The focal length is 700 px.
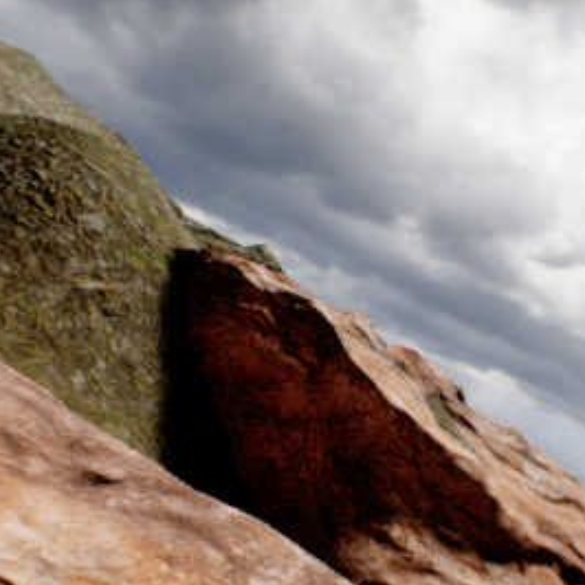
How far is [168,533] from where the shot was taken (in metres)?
19.5

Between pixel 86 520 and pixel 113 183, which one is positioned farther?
pixel 113 183

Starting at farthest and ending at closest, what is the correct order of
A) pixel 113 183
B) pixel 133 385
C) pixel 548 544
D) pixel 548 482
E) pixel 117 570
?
pixel 548 482 → pixel 113 183 → pixel 548 544 → pixel 133 385 → pixel 117 570

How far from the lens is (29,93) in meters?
71.6

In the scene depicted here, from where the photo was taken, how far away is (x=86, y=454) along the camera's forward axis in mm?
22309

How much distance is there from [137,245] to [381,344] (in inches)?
750

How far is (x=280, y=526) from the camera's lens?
31450 millimetres

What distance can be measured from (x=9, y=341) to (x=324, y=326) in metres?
15.3

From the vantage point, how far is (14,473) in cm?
1993

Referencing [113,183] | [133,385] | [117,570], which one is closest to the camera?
[117,570]

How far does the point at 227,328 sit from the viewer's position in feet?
124

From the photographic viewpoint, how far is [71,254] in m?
35.0

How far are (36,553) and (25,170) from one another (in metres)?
25.3

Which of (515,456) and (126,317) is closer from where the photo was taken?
(126,317)

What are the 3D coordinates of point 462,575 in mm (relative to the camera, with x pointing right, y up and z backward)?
(7804, -12977, -31330)

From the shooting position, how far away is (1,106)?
62838 millimetres

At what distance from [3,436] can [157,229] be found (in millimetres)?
22346

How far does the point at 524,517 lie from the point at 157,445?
19.2 m

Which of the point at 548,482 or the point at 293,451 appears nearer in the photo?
the point at 293,451

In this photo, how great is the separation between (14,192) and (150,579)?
24544mm

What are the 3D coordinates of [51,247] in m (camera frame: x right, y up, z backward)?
(-11.65, 2.06, -34.45)

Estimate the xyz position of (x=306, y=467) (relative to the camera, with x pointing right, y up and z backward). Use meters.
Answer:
(0.70, -8.28, -32.52)

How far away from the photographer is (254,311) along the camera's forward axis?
38.2m
